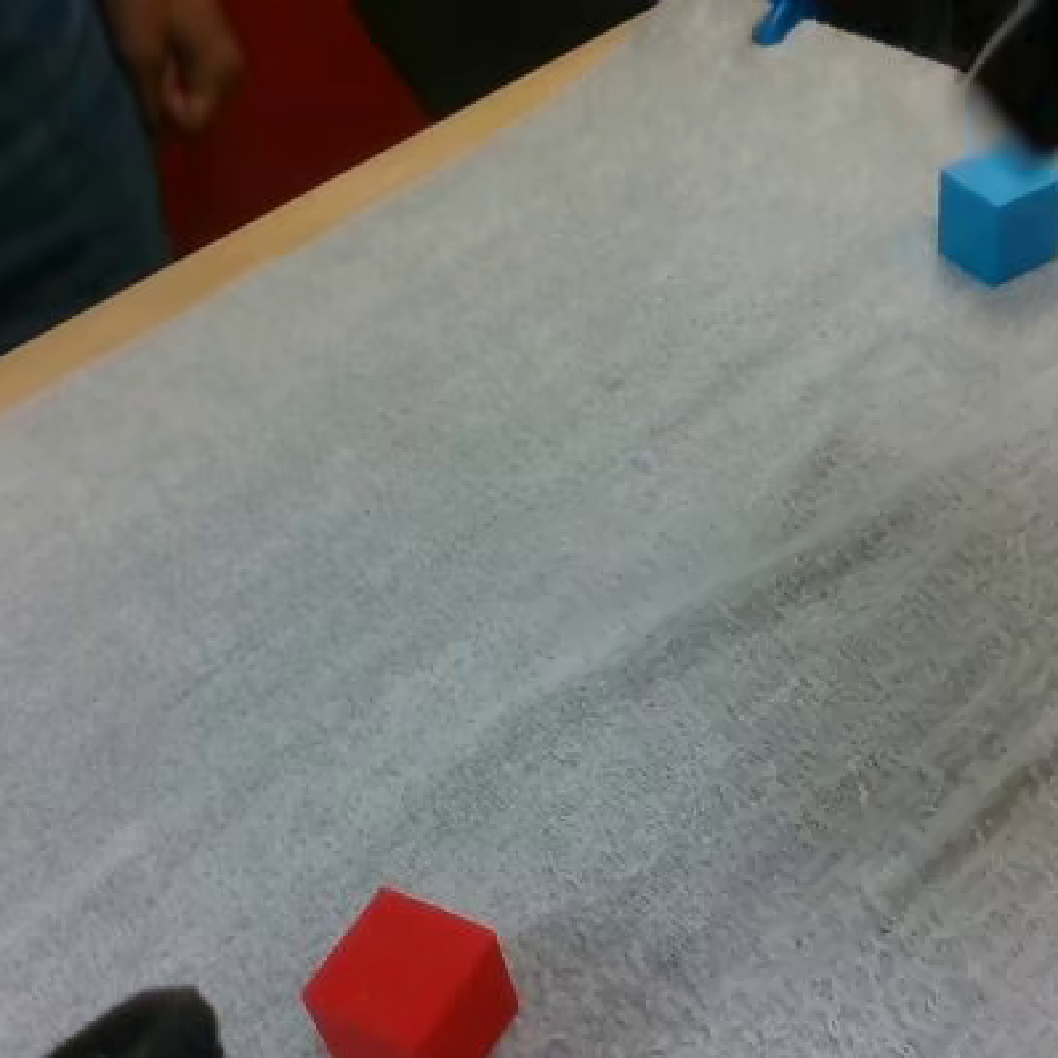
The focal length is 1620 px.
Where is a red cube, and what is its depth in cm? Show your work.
Position in the image: (413, 998)
Edges: (337, 947), (493, 1048)
Apparent size = sqrt((493 - 337)**2 + (1048 - 947)**2) = 186 px
Real size ~ 5.3 cm
Distance = focal length * real size / apparent size = 1620 * 5.3 / 186 = 46.2 cm
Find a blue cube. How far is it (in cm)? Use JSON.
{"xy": [1003, 216], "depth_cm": 68.1}
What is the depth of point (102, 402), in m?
0.693
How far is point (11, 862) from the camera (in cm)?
52.6
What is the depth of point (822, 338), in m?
0.688
